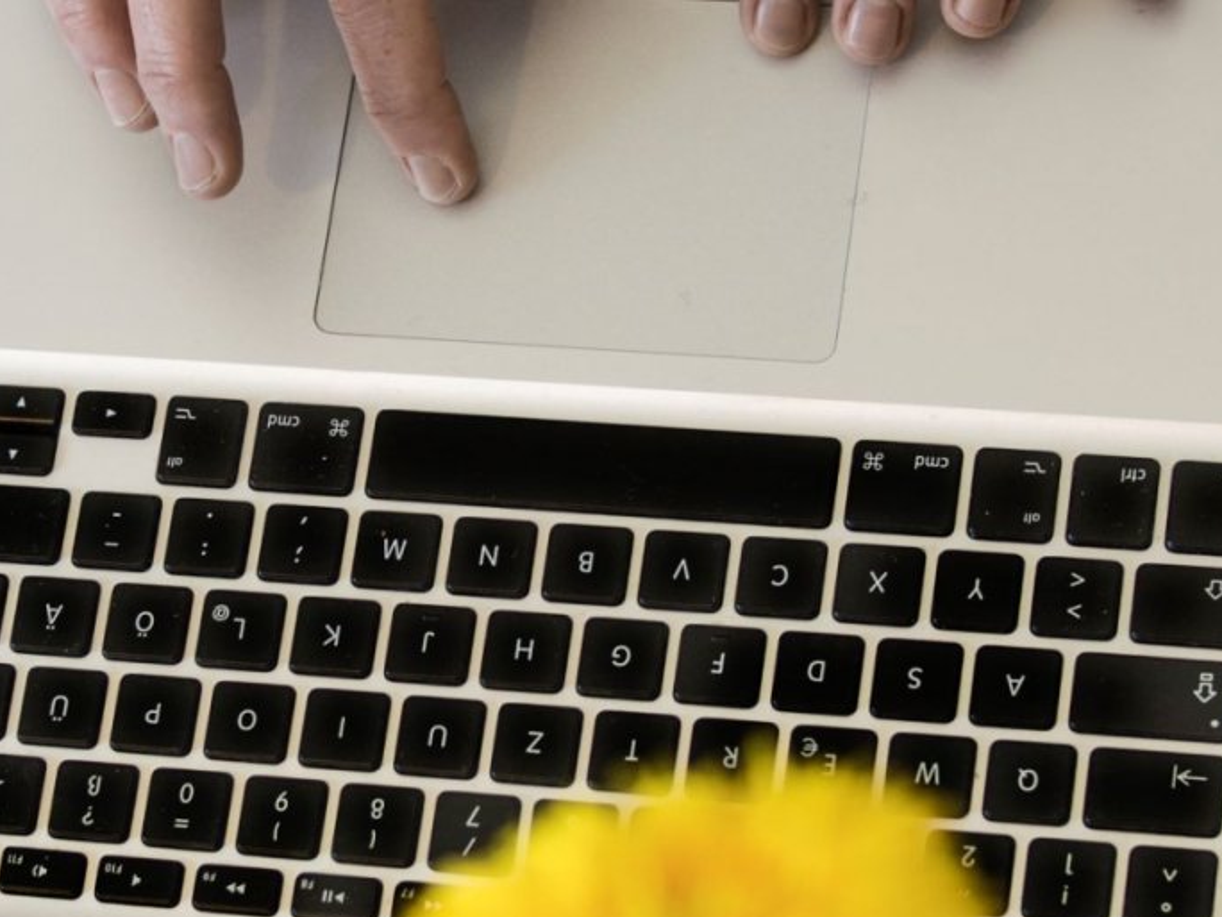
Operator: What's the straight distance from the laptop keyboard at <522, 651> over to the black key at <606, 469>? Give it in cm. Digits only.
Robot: 4.0
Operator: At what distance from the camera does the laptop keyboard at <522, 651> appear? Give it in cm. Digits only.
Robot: 49.0
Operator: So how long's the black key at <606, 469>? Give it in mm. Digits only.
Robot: 91
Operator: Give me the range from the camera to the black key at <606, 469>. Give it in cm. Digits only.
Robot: 49.9
